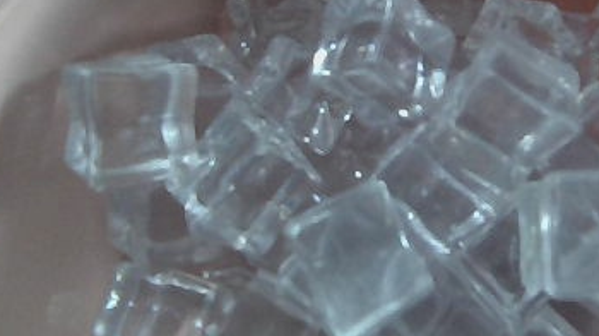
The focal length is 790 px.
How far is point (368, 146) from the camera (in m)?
0.173
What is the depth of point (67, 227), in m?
0.184
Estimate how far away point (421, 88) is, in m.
0.169
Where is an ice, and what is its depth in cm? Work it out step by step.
Pixel: (587, 222)
Endpoints: (583, 172), (591, 295)
Span in the image = √((591 − 583)² + (295 − 172)²) = 123 px
Real span ≈ 2.3 cm
Depth = focal length × real span / span in the image = 790 × 2.3 / 123 = 14.8 cm
